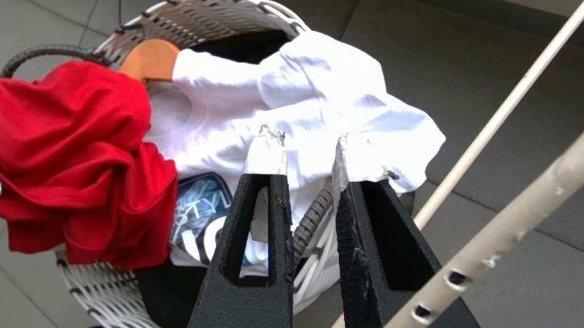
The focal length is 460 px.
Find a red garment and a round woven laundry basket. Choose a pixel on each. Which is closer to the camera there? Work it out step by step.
Red garment: at (53, 129), depth ≈ 38.8 cm
Round woven laundry basket: at (204, 16), depth ≈ 46.2 cm
Comparison: 38.8 < 46.2
Closer to the camera: red garment
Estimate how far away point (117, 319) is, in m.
0.47
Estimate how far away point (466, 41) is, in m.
0.65
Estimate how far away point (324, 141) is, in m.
0.33
